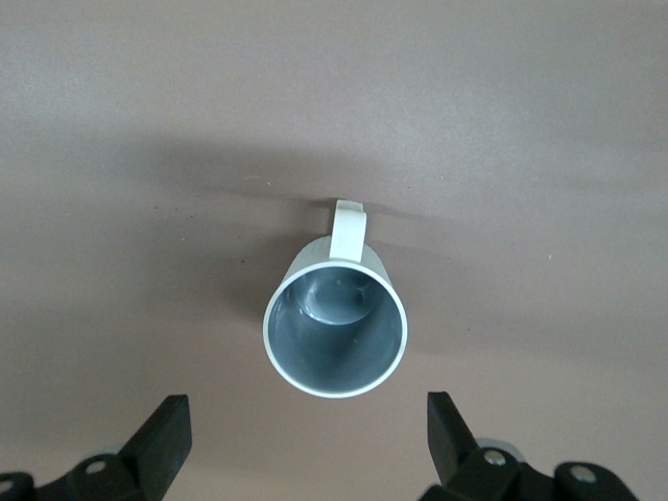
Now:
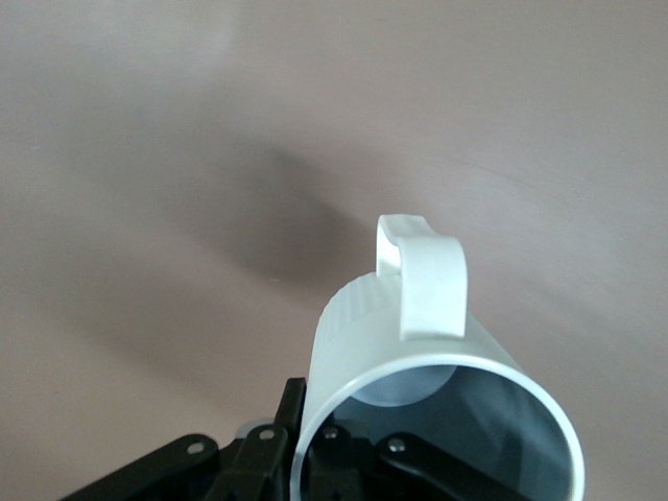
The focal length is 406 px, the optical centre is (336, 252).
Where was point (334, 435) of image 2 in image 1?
on the gripper
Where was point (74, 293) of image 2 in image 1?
out of view
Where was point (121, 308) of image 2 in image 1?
out of view
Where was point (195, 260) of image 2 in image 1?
out of view
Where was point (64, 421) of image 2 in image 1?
out of view
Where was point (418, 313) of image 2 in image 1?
moved
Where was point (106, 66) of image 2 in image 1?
out of view
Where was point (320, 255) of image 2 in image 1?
out of view
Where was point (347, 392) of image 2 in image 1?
moved
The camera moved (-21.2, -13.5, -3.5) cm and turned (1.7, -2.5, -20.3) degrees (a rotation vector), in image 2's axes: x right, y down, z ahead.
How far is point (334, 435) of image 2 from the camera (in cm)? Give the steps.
In image 1: it moves with the camera, so can't triangulate
Estimated depth ~ 11.5 cm
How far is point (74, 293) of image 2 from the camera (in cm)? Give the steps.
In image 1: out of view, so can't triangulate
Estimated depth ~ 40.0 cm
